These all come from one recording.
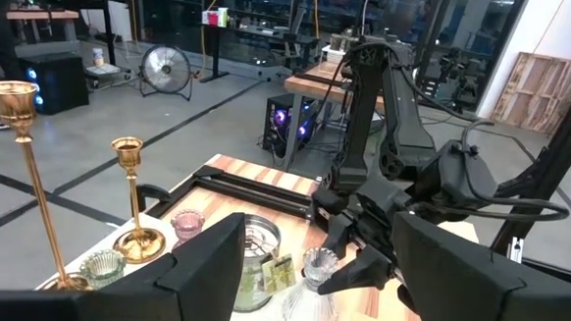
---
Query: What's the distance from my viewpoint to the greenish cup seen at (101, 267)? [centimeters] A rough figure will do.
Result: approx. 30 cm
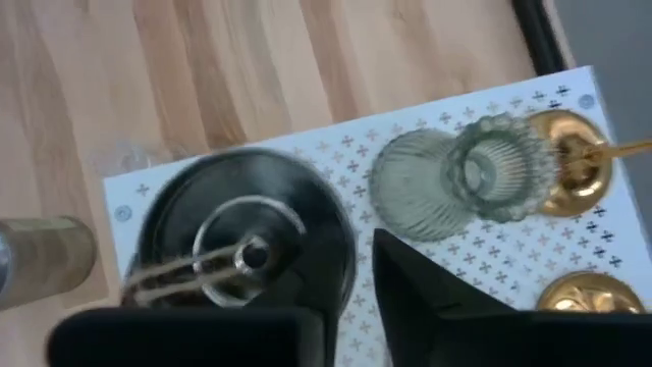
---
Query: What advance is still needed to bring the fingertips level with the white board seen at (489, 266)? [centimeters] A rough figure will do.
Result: approx. 7 cm
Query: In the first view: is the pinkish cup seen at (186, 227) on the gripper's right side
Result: no
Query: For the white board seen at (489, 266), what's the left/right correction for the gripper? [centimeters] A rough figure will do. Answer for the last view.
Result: right 9 cm
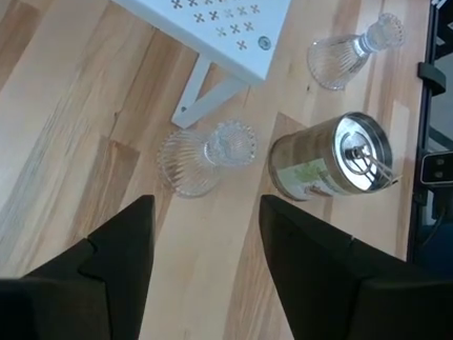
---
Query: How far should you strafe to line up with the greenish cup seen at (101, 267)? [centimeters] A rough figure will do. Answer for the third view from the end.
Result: left 19 cm
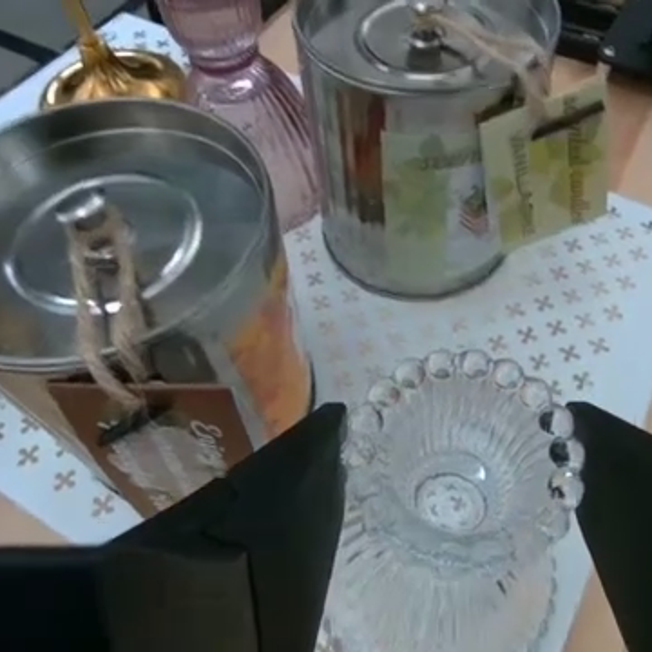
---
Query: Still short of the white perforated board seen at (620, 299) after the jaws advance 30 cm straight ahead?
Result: no
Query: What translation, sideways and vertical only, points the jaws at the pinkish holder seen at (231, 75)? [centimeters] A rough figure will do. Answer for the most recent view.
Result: left 7 cm, up 7 cm
